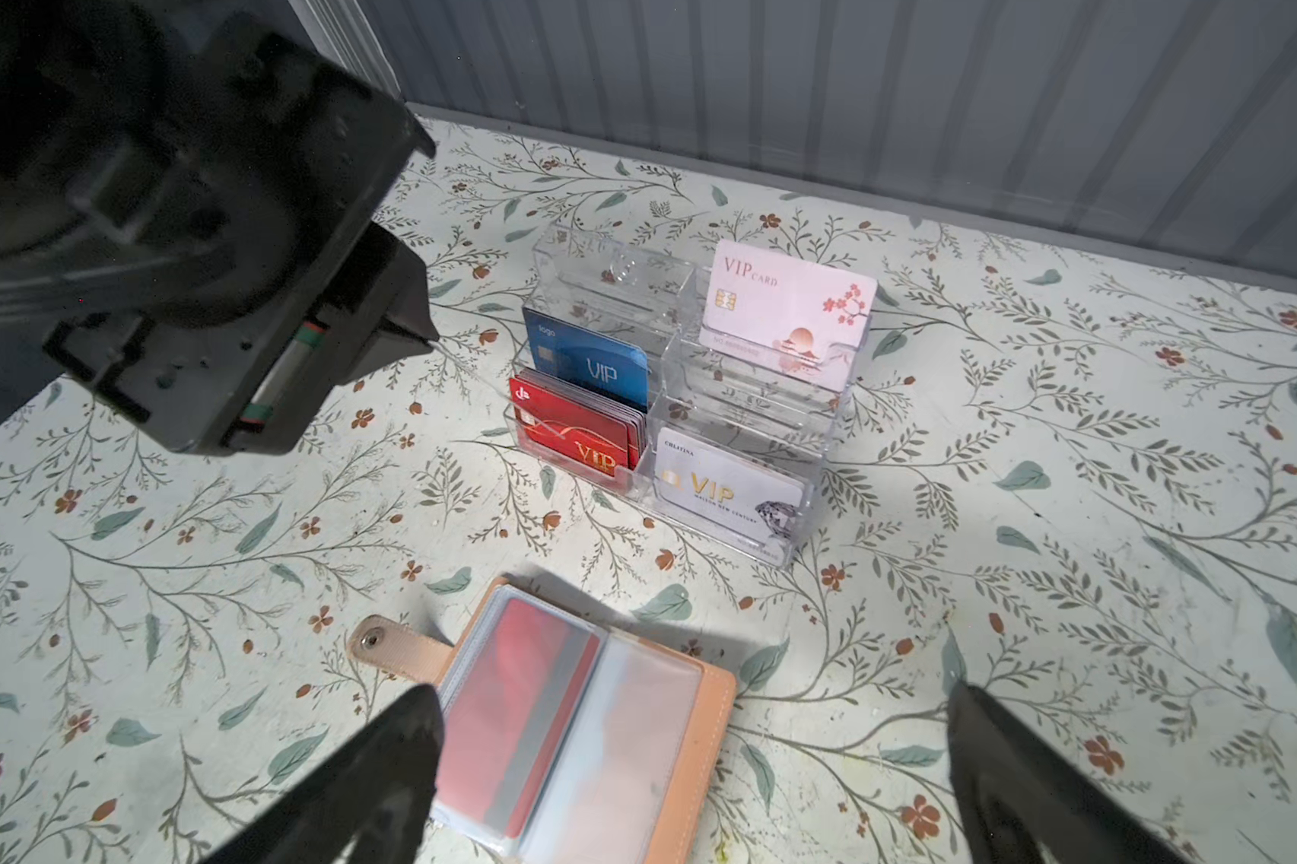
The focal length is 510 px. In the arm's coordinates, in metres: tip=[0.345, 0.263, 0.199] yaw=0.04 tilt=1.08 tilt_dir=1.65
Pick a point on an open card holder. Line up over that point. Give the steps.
Open card holder: pixel (708, 736)
Going straight down, the gripper lands at: (722, 770)
Error right in the image ~ -0.006 m
Error up in the image ~ 0.011 m
Image right, in the arm's axes = (cos(yaw), sin(yaw)) = (cos(0.04), sin(0.04)) = (0.999, 0.040)
Image up, in the arm's axes = (-sin(yaw), cos(yaw)) = (-0.040, 0.999)
Move = error right * image right + error up * image up = -0.006 * (0.999, 0.040) + 0.011 * (-0.040, 0.999) = (-0.006, 0.011) m
Target = tip + move = (0.345, 0.263) + (-0.006, 0.011) = (0.339, 0.274) m
Length of the move = sqrt((-0.006)**2 + 0.011**2) = 0.013 m
Lined up before the move (within 0.02 m)? 0.013 < 0.02, so yes
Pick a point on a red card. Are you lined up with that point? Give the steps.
Red card: pixel (516, 703)
Going straight down, the gripper lands at: (722, 770)
Error right in the image ~ -0.099 m
Error up in the image ~ 0.026 m
Image right, in the arm's axes = (cos(yaw), sin(yaw)) = (cos(0.04), sin(0.04)) = (0.999, 0.040)
Image up, in the arm's axes = (-sin(yaw), cos(yaw)) = (-0.040, 0.999)
Move = error right * image right + error up * image up = -0.099 * (0.999, 0.040) + 0.026 * (-0.040, 0.999) = (-0.100, 0.022) m
Target = tip + move = (0.345, 0.263) + (-0.100, 0.022) = (0.245, 0.285) m
Length of the move = sqrt((-0.100)**2 + 0.022**2) = 0.102 m
Lined up (within 0.02 m)? 0.102 >= 0.02, so no
